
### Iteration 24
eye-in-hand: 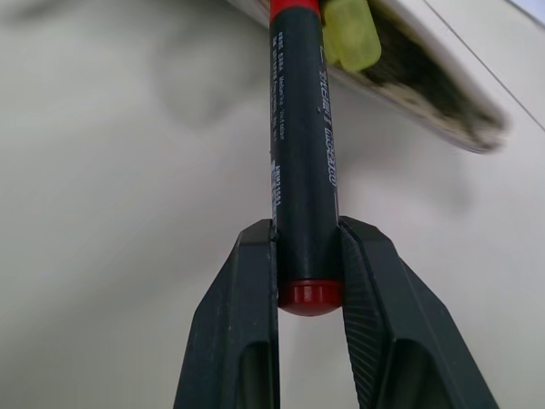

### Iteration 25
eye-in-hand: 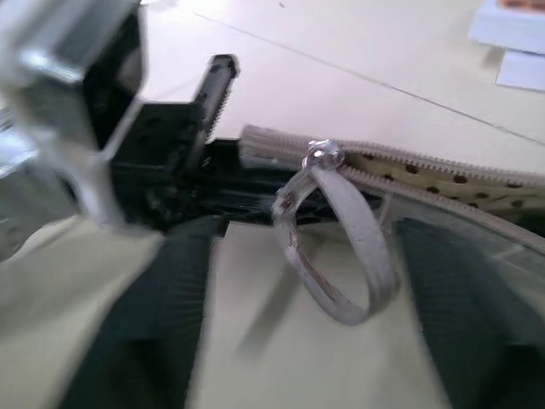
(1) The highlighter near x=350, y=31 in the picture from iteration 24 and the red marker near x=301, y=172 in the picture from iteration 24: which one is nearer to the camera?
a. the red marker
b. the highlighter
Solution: a. the red marker
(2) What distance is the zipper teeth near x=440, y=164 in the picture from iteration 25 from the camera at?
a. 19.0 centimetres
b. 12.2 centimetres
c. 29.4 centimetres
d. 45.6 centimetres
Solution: b. 12.2 centimetres
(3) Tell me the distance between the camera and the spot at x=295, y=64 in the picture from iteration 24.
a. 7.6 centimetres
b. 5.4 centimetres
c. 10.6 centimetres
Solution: c. 10.6 centimetres
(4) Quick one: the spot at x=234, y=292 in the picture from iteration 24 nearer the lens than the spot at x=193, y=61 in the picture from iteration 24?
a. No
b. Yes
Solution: b. Yes
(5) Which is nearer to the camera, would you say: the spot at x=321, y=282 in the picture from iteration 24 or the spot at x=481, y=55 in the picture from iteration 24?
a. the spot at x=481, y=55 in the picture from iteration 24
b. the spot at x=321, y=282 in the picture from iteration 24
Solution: b. the spot at x=321, y=282 in the picture from iteration 24
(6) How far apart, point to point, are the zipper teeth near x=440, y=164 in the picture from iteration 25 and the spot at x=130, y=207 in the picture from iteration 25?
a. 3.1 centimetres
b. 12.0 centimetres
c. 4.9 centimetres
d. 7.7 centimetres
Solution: b. 12.0 centimetres
